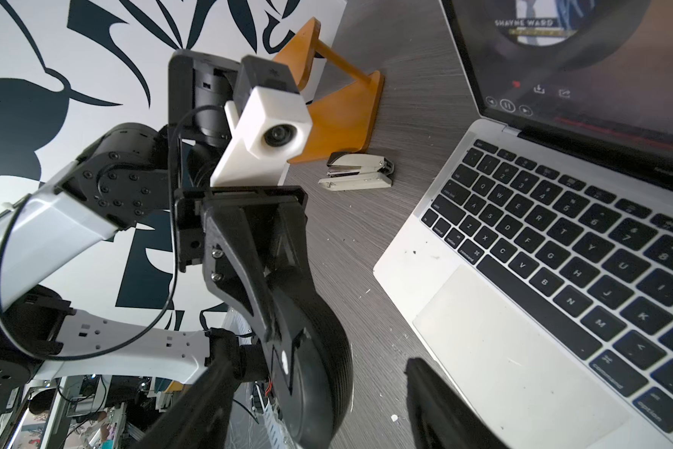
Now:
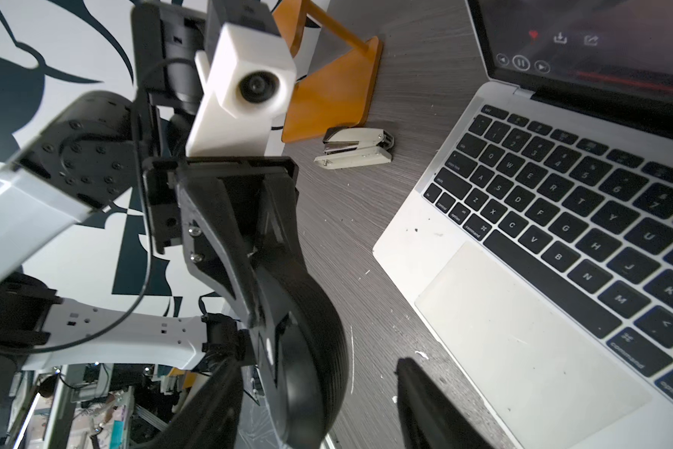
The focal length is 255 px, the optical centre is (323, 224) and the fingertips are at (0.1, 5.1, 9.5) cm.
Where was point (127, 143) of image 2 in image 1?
[155, 172]
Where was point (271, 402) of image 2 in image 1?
[283, 410]
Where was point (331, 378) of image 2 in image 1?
[341, 388]
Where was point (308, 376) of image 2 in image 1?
[321, 385]
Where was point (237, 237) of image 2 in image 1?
[255, 260]
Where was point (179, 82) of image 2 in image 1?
[204, 120]
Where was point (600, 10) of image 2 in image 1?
[569, 70]
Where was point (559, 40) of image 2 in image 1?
[538, 91]
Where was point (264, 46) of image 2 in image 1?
[287, 103]
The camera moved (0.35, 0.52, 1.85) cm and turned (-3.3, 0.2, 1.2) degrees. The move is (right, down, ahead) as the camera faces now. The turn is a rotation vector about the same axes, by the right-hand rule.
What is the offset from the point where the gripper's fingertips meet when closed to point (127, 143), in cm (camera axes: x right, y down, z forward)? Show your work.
Match in image 1: (155, 172)
Lens distortion: small
Without the rotation = (155, 172) rotated by (3.3, -0.2, -1.2) degrees = (150, 160)
Shift in x = 150 − 127 = 23 px
Pixels from centre = 150 − 323 = -173 px
Depth = (focal length × move right − pixels from centre × move ahead) ÷ shift = (255 × 0.35 − (-173) × 1.85) ÷ 23 = (89.25 − (-320.05)) ÷ 23 = 409.3 ÷ 23 = 17.8 cm
Right of the camera ≈ -13.7 cm
Down from the camera ≈ -5.2 cm
Offset = (right, down, depth) − fingertips = (-13.7, -5.2, 17.8) − (0.1, 5.1, 9.5) = (-13.8, -10.3, 8.3) cm
Between the fingers? no
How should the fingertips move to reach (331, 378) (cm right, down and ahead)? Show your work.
Match in image 1: (341, 388)
Lens distortion: small, but non-square pixels can throw off triangulation
Depth ≈ 9.2 cm
Right of the camera ≈ 0.3 cm
Down from the camera ≈ 5.2 cm
Offset = (right, down, depth) − fingertips = (0.3, 5.2, 9.2) − (0.1, 5.1, 9.5) = (0.2, 0.1, -0.3) cm
Between the fingers? yes
